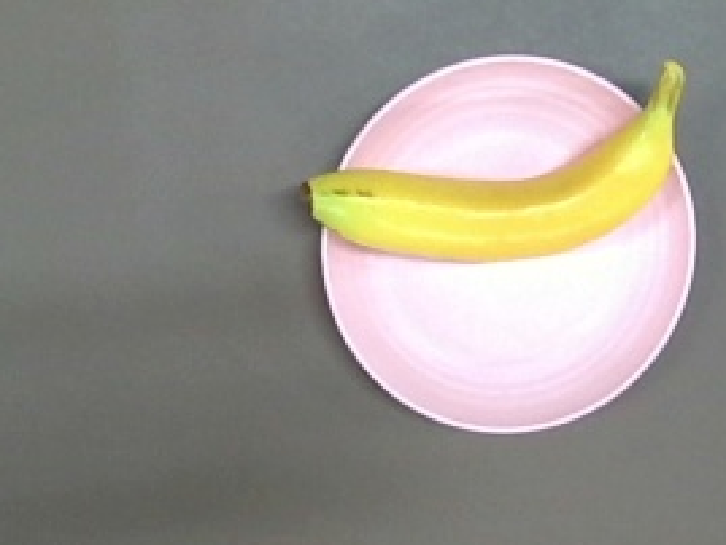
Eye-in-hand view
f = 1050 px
Would point [306, 387] be more than 1 m from the camera in this shot?
=> no
For this image, determine the depth of point [85, 513]. Answer in m. Digits only.
=> 0.598
I'd like the distance from the camera to point [12, 319]. Answer in m. Digits only.
=> 0.585
Estimate depth: point [49, 424]. Answer in m. Digits only.
=> 0.592
How far away does point [295, 524] sit from the point where this was shot? Answer in m. Digits only.
=> 0.597
How much distance lies between point [49, 424] and point [12, 319], point to point? Answer in m. Digits only.
=> 0.062
